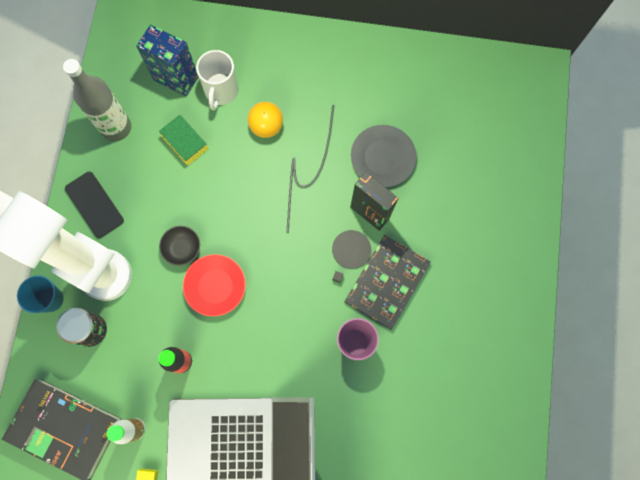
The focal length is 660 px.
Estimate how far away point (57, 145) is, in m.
2.222
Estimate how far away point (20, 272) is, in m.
2.122
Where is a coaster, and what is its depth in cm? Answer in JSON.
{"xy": [351, 249], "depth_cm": 151.8}
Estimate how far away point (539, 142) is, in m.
1.588
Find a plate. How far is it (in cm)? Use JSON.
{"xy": [384, 154], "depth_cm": 157.2}
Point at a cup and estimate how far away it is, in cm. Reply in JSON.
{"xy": [39, 295], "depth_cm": 148.4}
